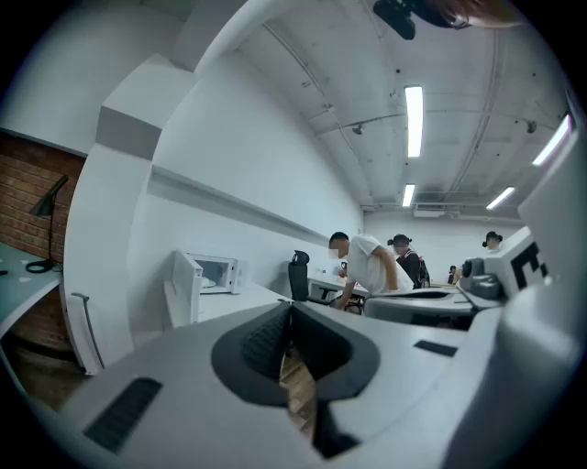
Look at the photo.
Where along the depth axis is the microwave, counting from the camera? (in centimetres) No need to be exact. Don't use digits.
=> ninety-five centimetres
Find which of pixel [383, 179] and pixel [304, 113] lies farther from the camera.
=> pixel [383, 179]
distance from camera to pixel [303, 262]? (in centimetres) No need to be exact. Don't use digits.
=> one hundred sixty-one centimetres
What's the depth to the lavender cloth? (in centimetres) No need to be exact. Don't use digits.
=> not found
